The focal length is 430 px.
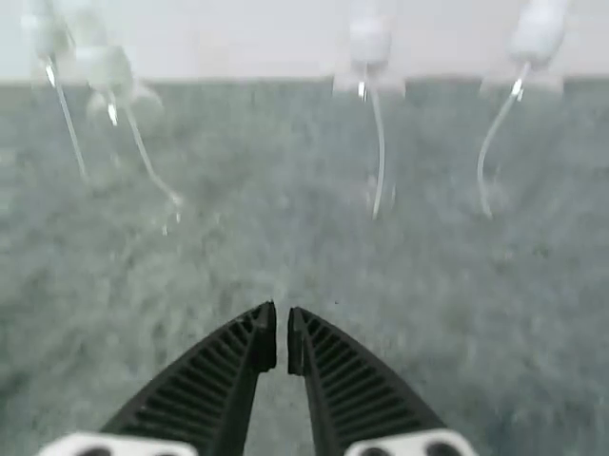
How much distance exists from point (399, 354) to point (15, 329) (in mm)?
202

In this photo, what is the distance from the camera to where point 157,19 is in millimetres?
380

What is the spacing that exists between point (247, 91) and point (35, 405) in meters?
0.266

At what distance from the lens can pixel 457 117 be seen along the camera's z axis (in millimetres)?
307

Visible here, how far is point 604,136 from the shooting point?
0.280m

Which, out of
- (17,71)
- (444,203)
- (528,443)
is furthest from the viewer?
(17,71)

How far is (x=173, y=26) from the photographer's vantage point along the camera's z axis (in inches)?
15.07

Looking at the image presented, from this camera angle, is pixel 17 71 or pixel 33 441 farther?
pixel 17 71

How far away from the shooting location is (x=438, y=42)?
14.20 inches

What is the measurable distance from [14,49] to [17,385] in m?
0.346

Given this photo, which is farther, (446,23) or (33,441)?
(446,23)

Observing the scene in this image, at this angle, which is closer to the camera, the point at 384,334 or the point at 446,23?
the point at 384,334

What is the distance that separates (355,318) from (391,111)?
0.570ft

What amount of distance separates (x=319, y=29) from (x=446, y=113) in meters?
0.139

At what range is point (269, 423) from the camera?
0.614 feet

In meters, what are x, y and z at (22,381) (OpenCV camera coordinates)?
(-0.138, 0.077, 0.213)

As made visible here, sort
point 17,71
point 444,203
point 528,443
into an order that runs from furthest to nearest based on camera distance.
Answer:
point 17,71 → point 444,203 → point 528,443

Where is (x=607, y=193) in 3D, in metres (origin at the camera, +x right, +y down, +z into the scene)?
(0.178, -0.019, 0.250)

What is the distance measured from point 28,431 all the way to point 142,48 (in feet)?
1.083

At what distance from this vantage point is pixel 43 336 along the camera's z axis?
0.228m

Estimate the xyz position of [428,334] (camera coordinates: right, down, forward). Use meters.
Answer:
(0.062, 0.053, 0.208)

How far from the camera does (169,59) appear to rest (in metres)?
0.405

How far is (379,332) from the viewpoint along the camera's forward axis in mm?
211
